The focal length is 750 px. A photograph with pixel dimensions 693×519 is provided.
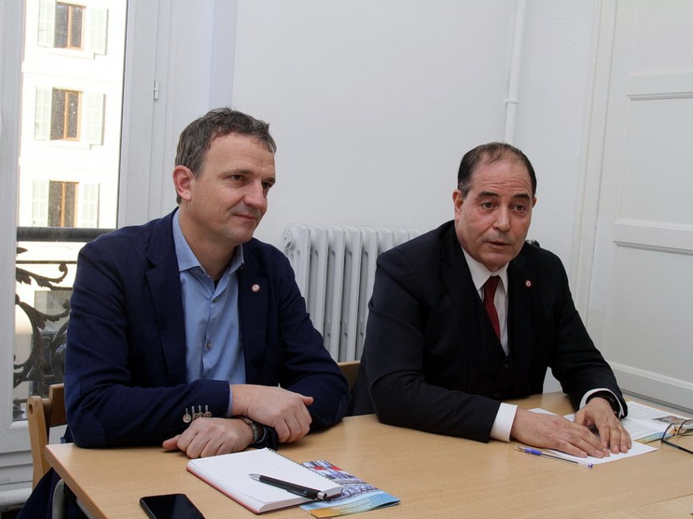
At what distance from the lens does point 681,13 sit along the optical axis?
11.1 feet

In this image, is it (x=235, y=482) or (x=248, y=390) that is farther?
(x=248, y=390)

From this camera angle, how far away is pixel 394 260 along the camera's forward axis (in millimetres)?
2168

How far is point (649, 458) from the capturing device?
1704 millimetres

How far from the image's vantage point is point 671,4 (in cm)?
342

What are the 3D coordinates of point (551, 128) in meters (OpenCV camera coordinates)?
(1.09, -0.70, 3.95)

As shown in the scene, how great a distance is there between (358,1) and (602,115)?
4.37 ft

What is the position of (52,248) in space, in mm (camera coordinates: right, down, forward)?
(-1165, -42, 2991)

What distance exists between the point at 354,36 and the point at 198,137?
1839 mm

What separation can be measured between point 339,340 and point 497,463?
191 centimetres

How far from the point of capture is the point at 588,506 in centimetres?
138

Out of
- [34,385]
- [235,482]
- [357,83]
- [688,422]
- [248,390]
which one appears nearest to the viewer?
[235,482]

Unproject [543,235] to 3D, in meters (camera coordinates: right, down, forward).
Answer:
(1.05, -0.13, 3.99)

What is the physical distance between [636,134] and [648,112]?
120mm

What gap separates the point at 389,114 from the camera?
3655 mm

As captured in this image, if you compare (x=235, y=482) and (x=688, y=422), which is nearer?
(x=235, y=482)

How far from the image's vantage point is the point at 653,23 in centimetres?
350

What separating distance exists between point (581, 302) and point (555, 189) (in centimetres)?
61

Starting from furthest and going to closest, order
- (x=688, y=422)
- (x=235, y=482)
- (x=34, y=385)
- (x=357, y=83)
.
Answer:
(x=357, y=83), (x=34, y=385), (x=688, y=422), (x=235, y=482)

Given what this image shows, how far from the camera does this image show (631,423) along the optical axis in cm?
198

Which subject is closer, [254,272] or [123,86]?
[254,272]

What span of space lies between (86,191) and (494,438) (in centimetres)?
202

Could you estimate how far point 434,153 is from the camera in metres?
3.82
